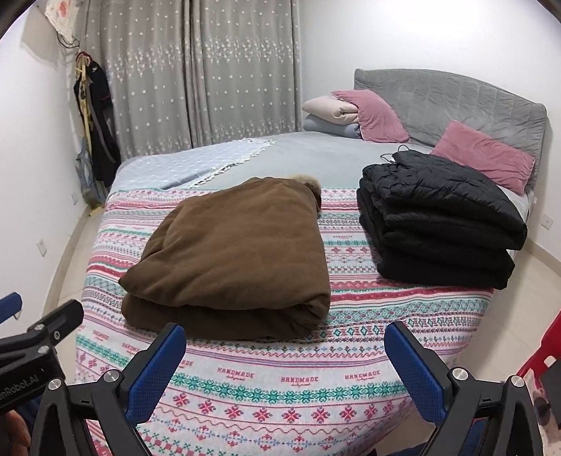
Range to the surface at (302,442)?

Somewhere near 0.157 m.

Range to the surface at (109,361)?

Somewhere near 0.212 m.

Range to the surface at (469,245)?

Somewhere near 0.317 m.

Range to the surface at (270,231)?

Somewhere near 0.342 m.

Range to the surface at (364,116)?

Somewhere near 1.573 m.

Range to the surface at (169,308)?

Somewhere near 0.262 m.

